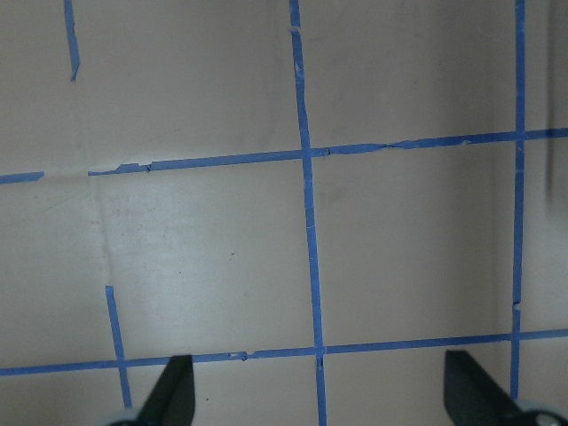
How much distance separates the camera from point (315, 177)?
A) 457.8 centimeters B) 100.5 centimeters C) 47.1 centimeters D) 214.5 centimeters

C

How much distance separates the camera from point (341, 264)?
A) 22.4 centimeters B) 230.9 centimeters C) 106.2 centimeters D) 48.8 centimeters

D

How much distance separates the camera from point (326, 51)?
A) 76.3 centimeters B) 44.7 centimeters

B

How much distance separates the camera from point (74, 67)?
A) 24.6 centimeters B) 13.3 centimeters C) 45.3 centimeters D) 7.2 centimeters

C

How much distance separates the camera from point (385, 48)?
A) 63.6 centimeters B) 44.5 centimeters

B

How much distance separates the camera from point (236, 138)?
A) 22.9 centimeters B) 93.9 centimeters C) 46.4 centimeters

C

